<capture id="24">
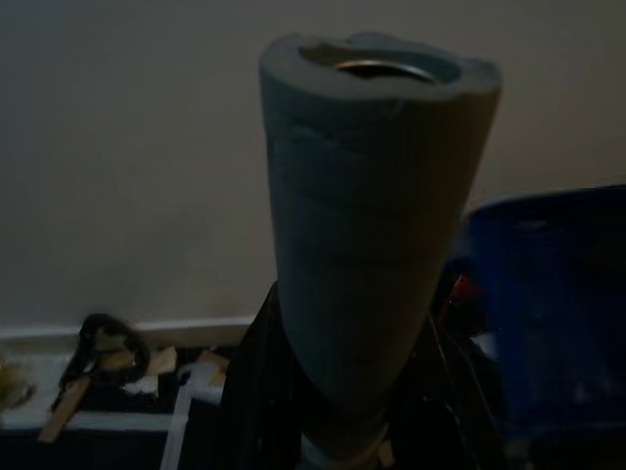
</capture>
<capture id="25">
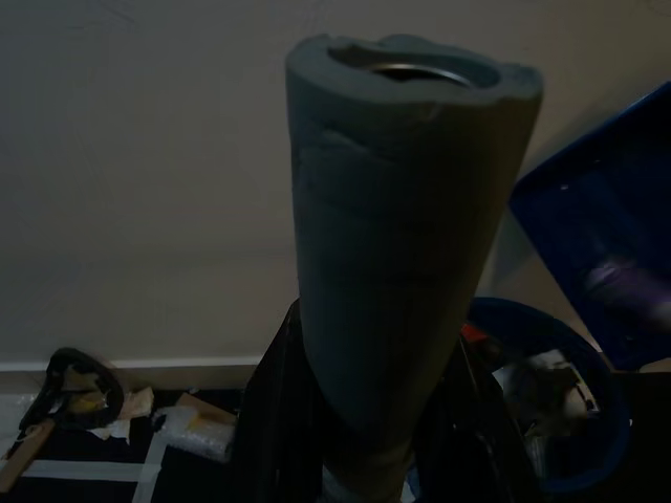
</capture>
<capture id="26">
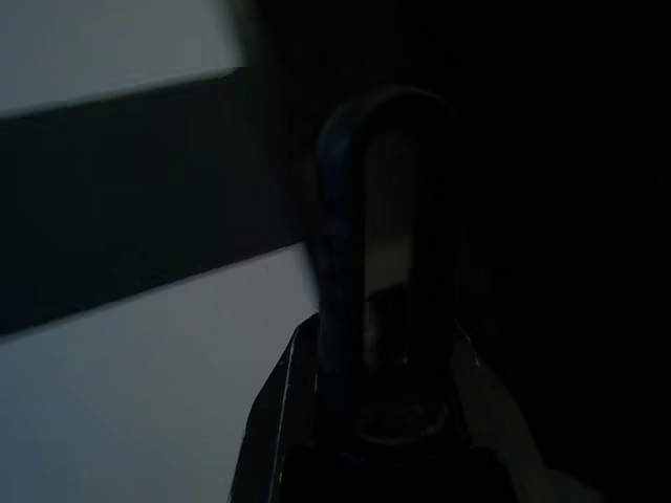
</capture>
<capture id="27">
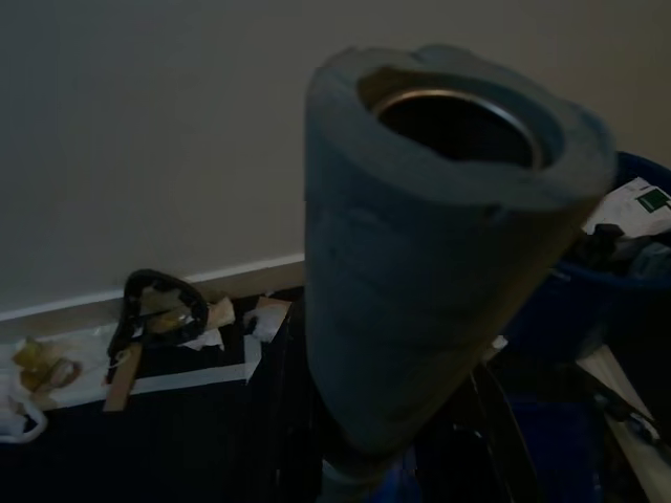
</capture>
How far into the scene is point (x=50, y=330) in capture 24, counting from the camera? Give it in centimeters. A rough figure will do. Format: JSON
{"result_cm": 79}
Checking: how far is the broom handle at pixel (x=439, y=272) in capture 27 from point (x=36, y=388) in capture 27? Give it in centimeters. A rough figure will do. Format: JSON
{"result_cm": 90}
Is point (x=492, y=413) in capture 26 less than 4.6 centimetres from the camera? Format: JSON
{"result": false}
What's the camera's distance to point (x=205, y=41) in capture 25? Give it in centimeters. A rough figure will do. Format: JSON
{"result_cm": 40}
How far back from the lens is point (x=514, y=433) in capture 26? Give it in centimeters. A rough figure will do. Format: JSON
{"result_cm": 7}
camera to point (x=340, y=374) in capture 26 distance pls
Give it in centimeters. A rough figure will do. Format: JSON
{"result_cm": 7}
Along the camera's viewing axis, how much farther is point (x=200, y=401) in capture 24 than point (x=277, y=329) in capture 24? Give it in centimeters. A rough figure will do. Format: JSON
{"result_cm": 67}
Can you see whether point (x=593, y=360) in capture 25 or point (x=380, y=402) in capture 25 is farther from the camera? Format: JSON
{"result": "point (x=593, y=360) in capture 25"}
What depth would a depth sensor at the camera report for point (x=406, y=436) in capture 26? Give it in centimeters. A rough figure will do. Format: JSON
{"result_cm": 7}
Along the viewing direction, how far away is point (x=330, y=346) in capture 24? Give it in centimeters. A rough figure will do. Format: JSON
{"result_cm": 6}
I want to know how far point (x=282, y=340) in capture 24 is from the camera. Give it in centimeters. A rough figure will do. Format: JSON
{"result_cm": 7}
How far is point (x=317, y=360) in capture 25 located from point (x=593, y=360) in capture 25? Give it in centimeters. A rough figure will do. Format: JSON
{"result_cm": 62}
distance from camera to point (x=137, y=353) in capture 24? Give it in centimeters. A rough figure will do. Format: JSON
{"result_cm": 76}
